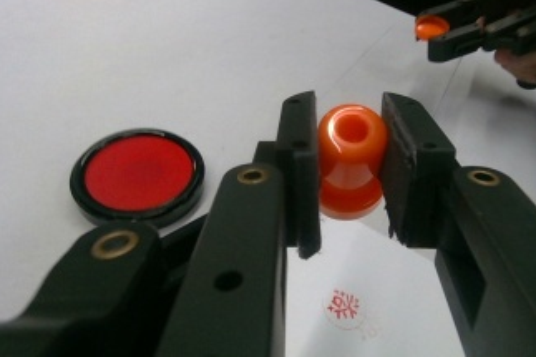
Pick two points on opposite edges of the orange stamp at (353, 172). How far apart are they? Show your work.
Actual span ≈ 3.2 cm
Endpoints: (353, 105), (353, 218)
Apparent span = 218 - 105 = 113 px
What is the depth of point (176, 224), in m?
0.198
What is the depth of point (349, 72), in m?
0.348
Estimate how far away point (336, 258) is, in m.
0.207
